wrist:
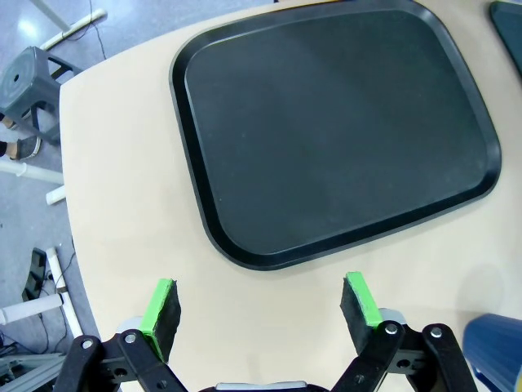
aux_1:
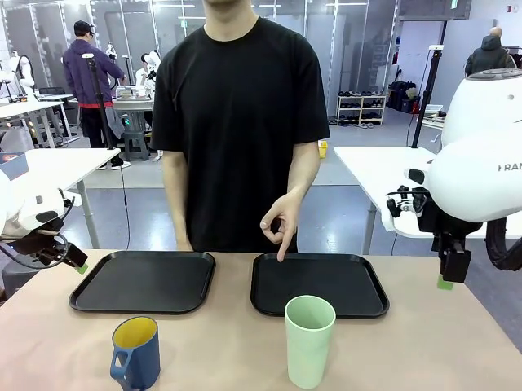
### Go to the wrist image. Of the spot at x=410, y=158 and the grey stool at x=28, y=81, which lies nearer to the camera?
The spot at x=410, y=158

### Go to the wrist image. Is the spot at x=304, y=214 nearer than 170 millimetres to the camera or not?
No

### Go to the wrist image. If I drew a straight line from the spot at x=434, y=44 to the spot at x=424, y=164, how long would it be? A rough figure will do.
163 millimetres

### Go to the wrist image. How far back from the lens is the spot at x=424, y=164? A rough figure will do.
274 millimetres

